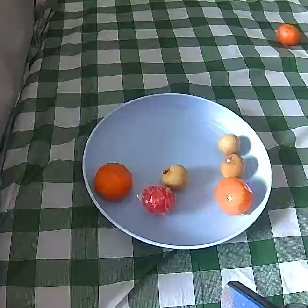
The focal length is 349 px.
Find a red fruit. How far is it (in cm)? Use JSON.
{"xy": [158, 199], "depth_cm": 31.8}
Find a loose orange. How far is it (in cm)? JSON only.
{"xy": [287, 34], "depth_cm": 44.7}
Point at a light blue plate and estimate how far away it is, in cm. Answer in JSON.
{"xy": [167, 122], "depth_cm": 38.7}
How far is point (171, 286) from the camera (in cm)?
30.2
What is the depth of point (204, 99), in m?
0.380
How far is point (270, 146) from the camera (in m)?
0.371
